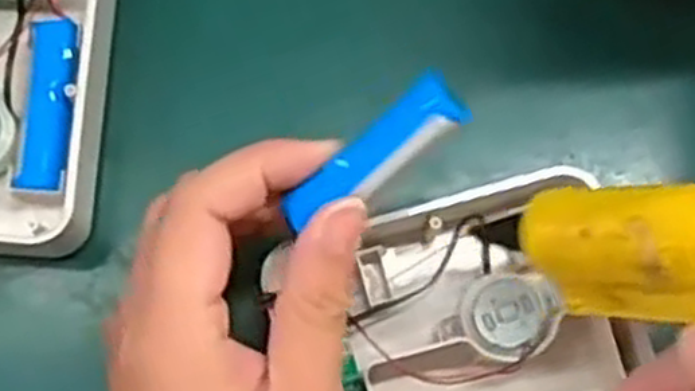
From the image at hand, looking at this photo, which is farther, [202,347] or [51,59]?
[51,59]

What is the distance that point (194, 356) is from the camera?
0.30 metres

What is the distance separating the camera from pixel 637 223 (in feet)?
0.96

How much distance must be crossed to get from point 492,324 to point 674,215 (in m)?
0.10

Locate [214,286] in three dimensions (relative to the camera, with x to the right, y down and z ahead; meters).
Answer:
(-0.040, 0.027, 0.302)

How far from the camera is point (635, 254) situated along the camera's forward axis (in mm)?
292

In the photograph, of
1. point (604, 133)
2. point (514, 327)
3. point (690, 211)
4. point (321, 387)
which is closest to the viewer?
point (690, 211)

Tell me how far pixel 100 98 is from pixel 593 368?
0.22 meters

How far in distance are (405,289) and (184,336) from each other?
0.12 metres

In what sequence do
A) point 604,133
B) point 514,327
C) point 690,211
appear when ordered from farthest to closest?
point 604,133
point 514,327
point 690,211

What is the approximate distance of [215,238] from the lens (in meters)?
0.30

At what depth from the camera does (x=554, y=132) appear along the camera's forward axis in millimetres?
424

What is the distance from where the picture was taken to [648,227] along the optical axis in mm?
290

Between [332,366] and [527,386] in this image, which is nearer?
[332,366]

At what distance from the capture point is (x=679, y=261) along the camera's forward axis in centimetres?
28.4

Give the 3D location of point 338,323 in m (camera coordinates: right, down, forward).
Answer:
(-0.003, 0.039, 0.311)

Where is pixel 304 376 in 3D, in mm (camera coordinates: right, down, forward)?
(-13, 56, 308)

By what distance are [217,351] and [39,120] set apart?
0.450ft

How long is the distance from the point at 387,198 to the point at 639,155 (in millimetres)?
103

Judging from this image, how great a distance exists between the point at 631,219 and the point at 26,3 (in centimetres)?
24.4

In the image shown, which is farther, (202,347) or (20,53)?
(20,53)

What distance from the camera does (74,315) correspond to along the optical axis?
0.40m

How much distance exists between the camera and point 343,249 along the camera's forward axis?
313 millimetres
